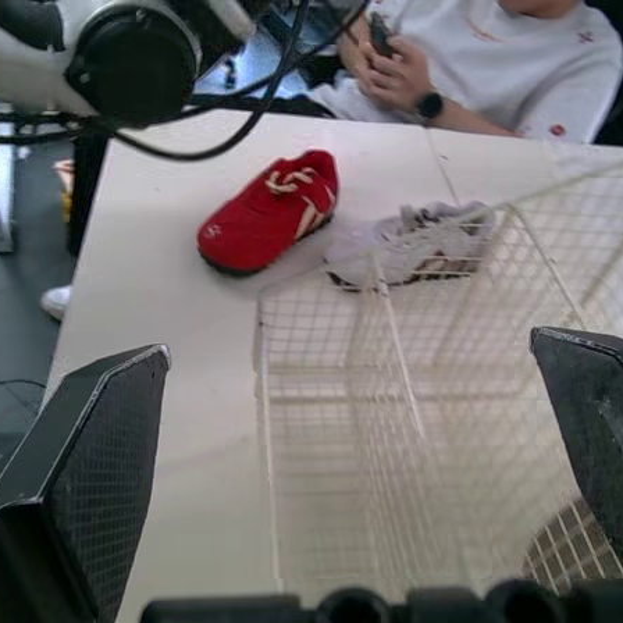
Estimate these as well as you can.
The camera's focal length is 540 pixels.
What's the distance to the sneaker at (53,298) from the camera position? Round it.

1.24 m

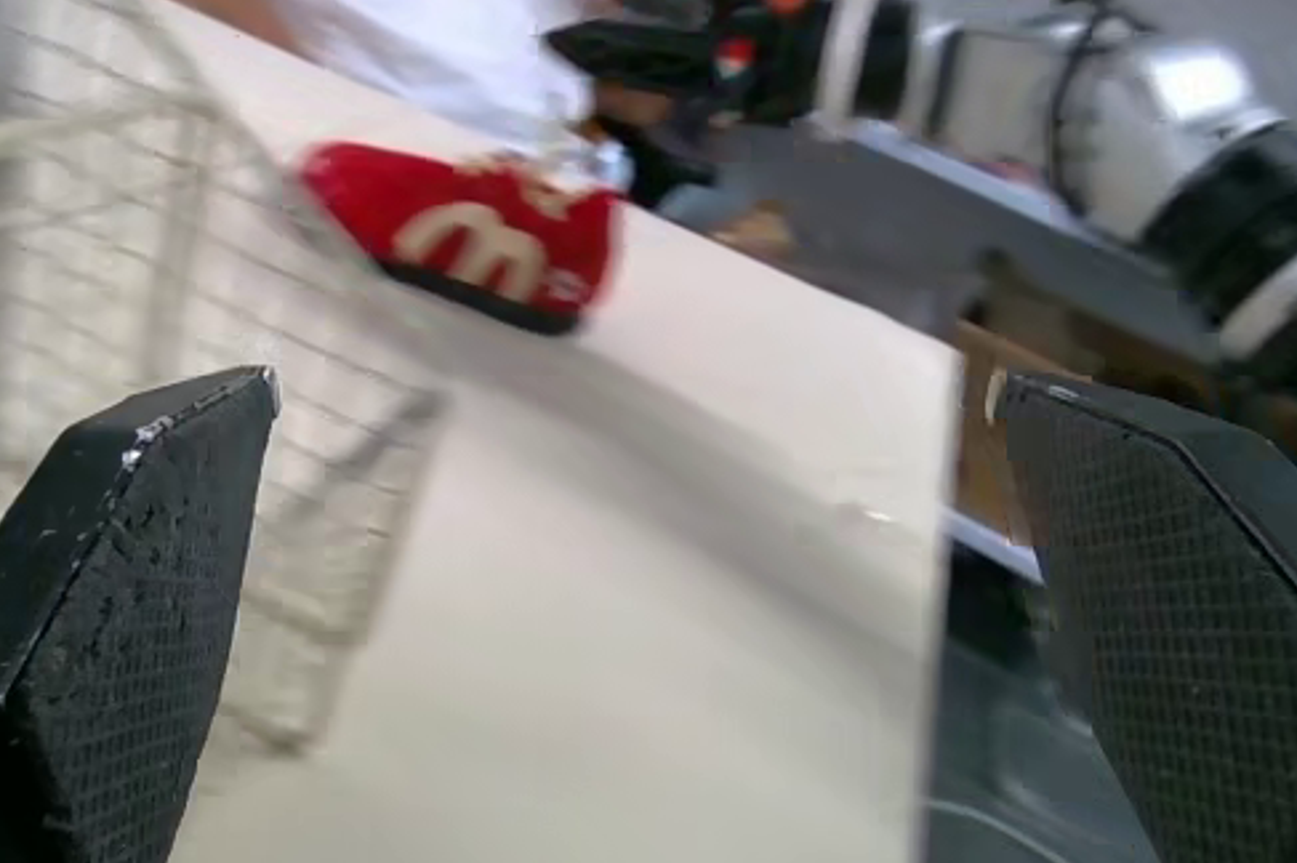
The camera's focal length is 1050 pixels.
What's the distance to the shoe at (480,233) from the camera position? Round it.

0.48 m

